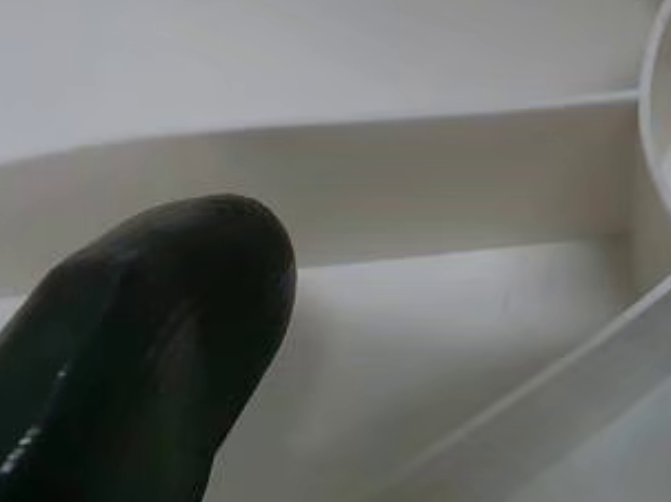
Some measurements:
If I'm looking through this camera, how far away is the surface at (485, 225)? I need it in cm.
11.3 centimetres
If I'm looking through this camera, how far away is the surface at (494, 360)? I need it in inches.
4.5 inches
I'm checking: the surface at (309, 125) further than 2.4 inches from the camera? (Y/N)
Y
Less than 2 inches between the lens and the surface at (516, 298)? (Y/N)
N
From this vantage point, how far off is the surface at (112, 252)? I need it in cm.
7.6 centimetres
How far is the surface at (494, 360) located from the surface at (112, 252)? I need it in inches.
2.2 inches
